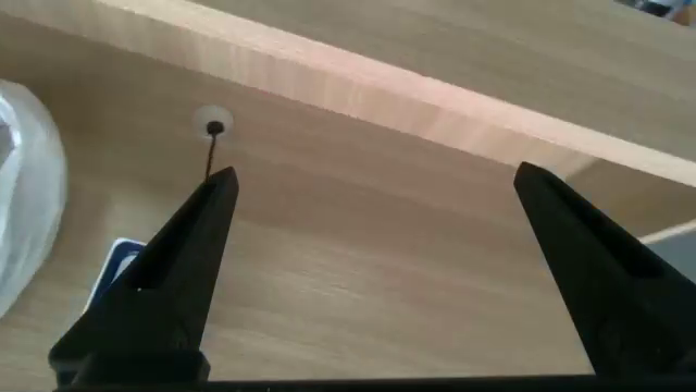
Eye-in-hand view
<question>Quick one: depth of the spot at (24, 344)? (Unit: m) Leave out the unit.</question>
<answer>0.356</answer>
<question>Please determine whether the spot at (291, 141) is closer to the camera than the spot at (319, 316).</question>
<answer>nope</answer>
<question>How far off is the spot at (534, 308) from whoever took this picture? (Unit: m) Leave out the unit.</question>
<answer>0.519</answer>
